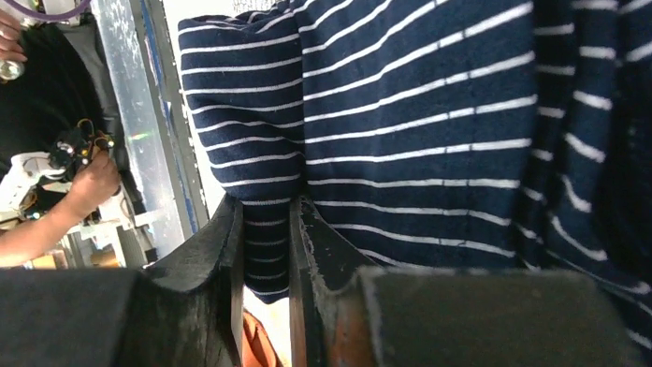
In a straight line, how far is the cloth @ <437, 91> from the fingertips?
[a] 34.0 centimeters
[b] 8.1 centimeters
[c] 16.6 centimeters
b
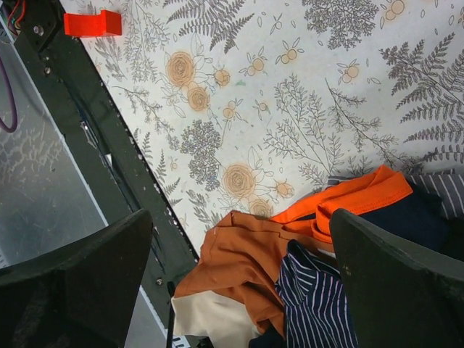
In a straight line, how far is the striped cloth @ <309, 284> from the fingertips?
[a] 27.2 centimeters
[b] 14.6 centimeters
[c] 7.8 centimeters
b
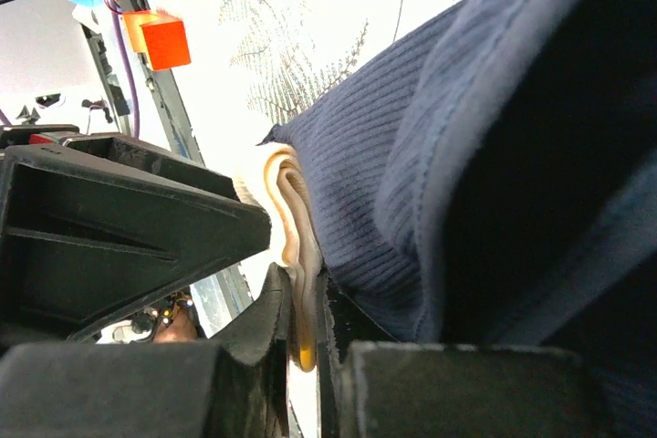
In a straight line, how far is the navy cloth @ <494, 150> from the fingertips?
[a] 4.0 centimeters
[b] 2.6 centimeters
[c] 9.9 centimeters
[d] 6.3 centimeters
c
